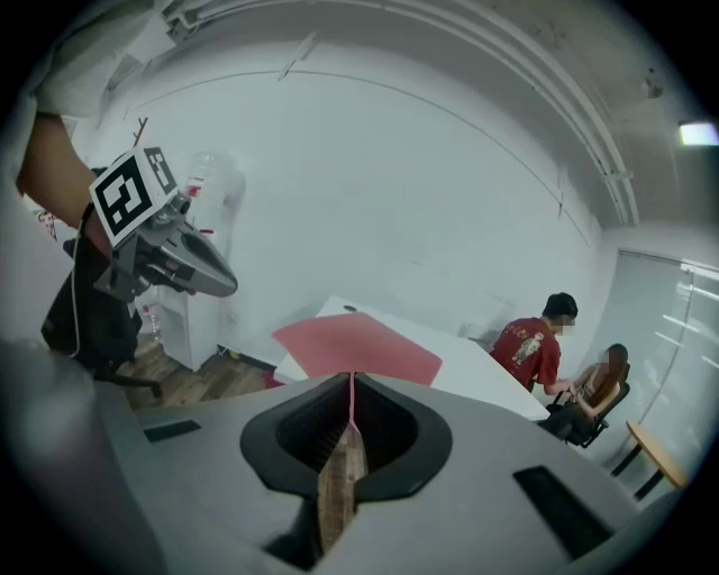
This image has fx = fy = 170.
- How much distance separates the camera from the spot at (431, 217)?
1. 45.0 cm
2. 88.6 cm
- 2
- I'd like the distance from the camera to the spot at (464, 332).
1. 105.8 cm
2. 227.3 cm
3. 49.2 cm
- 1
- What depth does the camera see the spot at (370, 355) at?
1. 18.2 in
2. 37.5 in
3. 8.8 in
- 1
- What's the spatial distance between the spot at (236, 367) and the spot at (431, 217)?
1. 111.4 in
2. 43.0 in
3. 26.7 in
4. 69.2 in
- 4
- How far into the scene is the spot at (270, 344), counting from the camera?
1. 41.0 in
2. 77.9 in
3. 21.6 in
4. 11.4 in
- 1
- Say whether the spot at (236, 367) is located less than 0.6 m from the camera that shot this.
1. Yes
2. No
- 2
